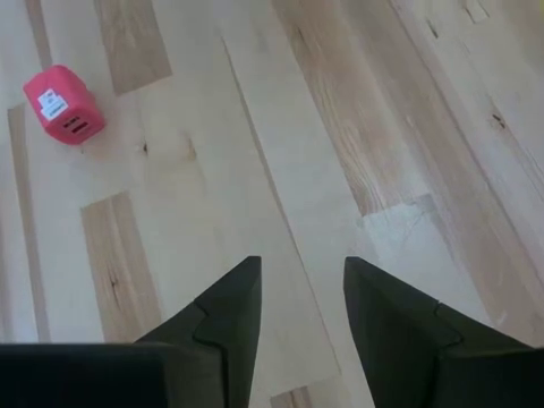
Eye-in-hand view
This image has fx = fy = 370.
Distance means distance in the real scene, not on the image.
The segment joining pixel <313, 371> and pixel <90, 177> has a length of 19.9 centimeters.
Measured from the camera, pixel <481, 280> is 21.0 centimeters away.
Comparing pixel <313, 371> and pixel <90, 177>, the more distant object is pixel <90, 177>.
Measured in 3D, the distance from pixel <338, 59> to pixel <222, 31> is 9.0 centimeters.
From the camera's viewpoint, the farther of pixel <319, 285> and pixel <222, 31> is pixel <222, 31>.
